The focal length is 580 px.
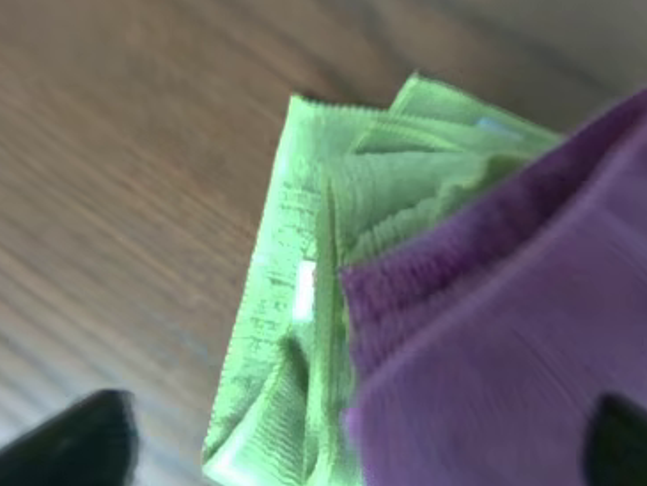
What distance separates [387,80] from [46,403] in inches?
7.16

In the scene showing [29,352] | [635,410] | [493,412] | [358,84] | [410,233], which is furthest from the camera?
[358,84]

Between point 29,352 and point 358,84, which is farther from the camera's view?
point 358,84

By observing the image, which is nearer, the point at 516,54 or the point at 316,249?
the point at 316,249

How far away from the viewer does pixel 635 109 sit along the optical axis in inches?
6.61

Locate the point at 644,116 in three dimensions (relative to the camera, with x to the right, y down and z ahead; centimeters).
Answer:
(9.4, -3.7, 16.1)

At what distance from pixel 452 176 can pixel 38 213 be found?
15.6 cm

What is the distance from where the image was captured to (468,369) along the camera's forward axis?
15.9 cm

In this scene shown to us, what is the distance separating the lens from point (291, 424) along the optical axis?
192 millimetres

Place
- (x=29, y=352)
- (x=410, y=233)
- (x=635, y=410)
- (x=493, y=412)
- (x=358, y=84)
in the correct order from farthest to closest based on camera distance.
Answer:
(x=358, y=84)
(x=29, y=352)
(x=410, y=233)
(x=493, y=412)
(x=635, y=410)

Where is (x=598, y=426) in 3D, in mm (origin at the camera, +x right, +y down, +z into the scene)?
(44, 29, 90)

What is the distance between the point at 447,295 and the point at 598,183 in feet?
0.176

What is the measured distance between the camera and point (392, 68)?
24.4 cm

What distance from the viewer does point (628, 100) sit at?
17.2 cm

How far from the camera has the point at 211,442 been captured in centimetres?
19.9

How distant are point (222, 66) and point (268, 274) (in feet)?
0.290

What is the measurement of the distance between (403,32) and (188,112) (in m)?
0.098

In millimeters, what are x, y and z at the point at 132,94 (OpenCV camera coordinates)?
(-77, -60, 233)

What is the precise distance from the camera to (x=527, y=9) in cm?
25.5

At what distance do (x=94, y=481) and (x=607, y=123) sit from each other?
166 millimetres

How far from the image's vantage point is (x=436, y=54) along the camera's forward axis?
0.811ft

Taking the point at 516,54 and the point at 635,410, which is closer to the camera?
the point at 635,410

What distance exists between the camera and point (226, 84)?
23.6 cm
